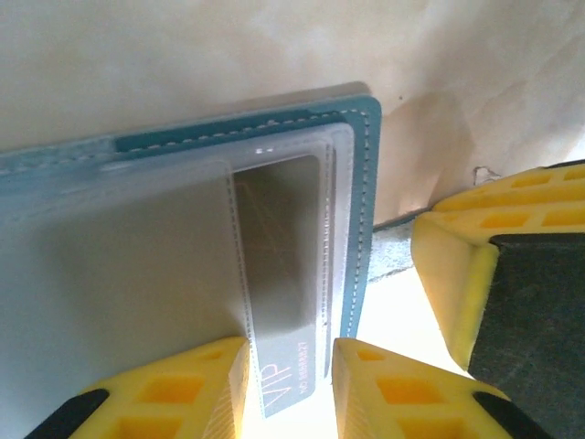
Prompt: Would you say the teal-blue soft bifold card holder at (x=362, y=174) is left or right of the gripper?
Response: right

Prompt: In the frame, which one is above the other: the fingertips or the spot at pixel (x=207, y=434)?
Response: the fingertips

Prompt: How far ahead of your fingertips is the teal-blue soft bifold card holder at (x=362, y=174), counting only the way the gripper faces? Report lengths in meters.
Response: 0.016m

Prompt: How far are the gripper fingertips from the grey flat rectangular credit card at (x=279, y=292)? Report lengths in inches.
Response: 0.7in

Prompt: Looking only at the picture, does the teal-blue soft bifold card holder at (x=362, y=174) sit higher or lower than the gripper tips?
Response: higher

